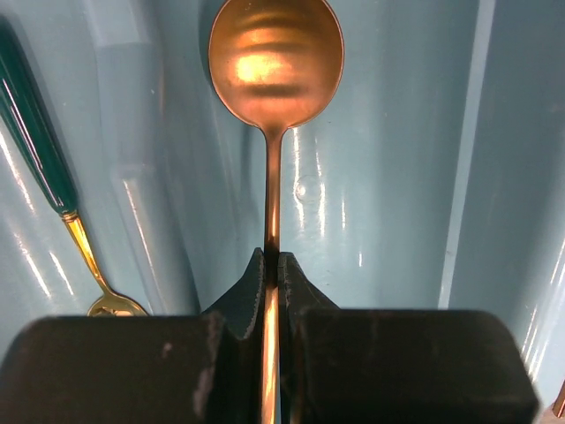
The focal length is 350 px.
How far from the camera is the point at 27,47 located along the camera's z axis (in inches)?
5.26

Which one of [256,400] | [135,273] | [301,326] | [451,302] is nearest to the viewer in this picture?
[301,326]

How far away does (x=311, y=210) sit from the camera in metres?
0.18

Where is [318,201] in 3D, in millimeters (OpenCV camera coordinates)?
(18, -6, 178)

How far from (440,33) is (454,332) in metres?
0.15

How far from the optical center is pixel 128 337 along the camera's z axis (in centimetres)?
3.2

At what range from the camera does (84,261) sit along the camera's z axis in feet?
0.58

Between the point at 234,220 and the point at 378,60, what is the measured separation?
0.10m

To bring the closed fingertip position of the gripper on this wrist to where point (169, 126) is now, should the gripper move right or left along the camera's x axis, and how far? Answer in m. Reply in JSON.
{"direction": "left", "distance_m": 0.044}

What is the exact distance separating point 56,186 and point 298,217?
0.376 ft

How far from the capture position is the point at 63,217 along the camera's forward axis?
16.4cm

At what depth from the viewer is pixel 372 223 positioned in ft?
0.63

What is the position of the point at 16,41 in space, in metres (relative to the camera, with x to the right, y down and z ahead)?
(-0.103, -0.067, 0.133)

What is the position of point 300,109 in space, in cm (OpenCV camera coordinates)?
(0.6, -3.8, 12.7)

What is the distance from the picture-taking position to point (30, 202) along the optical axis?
0.16m

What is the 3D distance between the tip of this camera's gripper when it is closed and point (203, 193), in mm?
44

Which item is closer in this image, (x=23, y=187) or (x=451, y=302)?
(x=23, y=187)

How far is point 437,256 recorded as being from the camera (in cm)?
21.0

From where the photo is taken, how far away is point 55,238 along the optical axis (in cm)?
17.0

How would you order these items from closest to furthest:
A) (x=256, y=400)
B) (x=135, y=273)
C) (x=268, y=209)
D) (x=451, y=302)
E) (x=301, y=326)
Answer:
(x=301, y=326), (x=256, y=400), (x=268, y=209), (x=135, y=273), (x=451, y=302)

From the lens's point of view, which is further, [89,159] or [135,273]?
[135,273]

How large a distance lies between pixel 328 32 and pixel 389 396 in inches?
4.80

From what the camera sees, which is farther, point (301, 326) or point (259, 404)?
point (259, 404)

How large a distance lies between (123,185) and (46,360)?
71mm

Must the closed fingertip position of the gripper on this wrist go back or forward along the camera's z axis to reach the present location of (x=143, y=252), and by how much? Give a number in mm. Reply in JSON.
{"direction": "back", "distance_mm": 46}

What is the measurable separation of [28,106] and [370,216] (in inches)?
6.58

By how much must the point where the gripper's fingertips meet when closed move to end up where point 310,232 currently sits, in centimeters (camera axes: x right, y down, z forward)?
(1.8, -0.8, 3.5)
